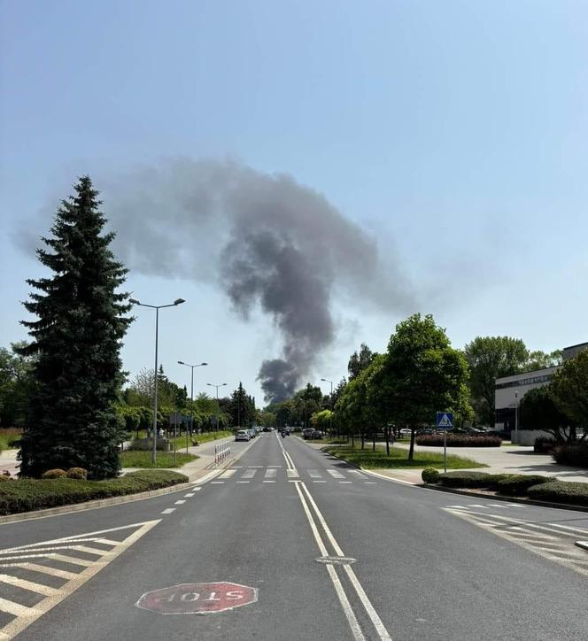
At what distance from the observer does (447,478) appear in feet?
75.7

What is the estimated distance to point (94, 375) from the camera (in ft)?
80.8

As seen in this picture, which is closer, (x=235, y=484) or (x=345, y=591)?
(x=345, y=591)

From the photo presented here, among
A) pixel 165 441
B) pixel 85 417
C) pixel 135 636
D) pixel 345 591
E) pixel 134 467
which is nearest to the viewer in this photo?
pixel 135 636

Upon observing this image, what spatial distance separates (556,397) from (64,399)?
91.3ft

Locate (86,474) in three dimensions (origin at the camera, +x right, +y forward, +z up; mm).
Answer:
(-7510, 21625, -5557)

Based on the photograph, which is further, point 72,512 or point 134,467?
point 134,467

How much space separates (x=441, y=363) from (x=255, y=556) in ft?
99.8

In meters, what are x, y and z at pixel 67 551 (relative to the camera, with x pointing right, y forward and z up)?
(-3.71, 9.80, -3.78)

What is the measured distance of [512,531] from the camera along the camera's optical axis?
1199cm

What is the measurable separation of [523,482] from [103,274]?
59.6ft

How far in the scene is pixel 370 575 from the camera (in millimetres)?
7816

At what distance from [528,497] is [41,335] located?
1935 centimetres

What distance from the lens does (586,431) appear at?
37.7m

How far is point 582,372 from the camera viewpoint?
111ft

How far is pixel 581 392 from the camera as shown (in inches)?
1329

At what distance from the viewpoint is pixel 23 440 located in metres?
23.3

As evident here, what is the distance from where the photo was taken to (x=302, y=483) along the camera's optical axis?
78.9ft

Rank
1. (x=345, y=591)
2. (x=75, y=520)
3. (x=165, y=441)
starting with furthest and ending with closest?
1. (x=165, y=441)
2. (x=75, y=520)
3. (x=345, y=591)

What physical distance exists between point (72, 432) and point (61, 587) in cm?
1708

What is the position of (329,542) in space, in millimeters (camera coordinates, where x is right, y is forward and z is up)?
(627, 10445, -3875)

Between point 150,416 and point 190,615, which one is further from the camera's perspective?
point 150,416

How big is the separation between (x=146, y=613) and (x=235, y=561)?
8.76ft
